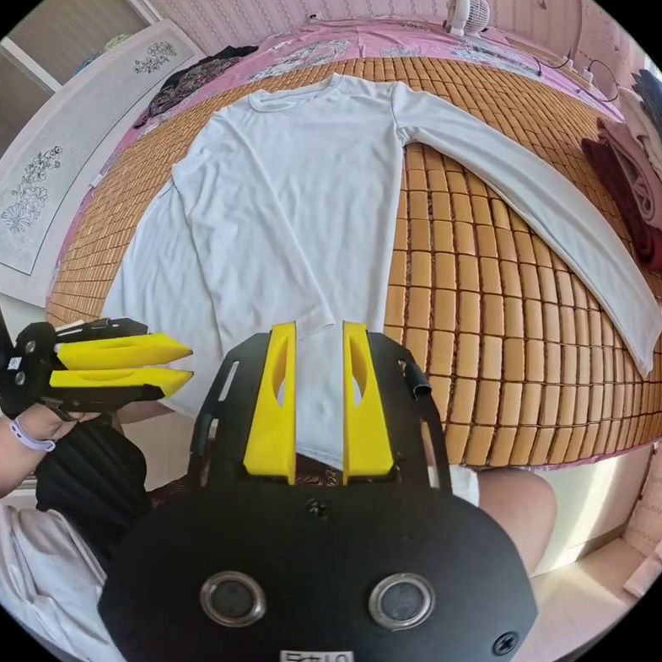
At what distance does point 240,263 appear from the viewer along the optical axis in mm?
272

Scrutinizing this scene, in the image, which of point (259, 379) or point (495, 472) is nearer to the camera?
point (259, 379)

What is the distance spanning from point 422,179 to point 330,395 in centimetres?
27.0

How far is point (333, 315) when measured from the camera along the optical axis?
0.764 feet

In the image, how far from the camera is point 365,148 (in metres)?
0.27

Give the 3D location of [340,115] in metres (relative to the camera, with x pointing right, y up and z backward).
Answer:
(0.022, 0.368, -0.307)

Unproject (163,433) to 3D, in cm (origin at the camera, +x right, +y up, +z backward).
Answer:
(-77.1, -48.8, -87.3)

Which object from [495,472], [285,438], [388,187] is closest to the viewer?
[285,438]

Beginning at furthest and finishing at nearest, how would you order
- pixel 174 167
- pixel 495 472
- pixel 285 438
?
pixel 174 167 → pixel 495 472 → pixel 285 438

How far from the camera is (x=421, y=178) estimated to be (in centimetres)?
24.3

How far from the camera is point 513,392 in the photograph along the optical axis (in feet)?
0.59

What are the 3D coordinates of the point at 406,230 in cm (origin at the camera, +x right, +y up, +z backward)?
(8.2, 10.7, -23.5)

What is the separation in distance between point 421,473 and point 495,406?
0.18 metres

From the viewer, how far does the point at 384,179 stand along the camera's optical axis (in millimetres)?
252

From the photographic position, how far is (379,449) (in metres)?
0.06

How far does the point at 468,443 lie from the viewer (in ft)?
0.60

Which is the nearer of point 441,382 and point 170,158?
point 441,382

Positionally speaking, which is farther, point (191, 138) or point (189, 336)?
point (191, 138)

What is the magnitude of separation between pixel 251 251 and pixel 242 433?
0.25m

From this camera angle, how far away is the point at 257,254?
26.9cm

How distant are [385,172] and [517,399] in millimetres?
291

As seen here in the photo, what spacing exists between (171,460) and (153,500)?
768mm

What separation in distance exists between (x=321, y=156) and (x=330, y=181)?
6.3 centimetres
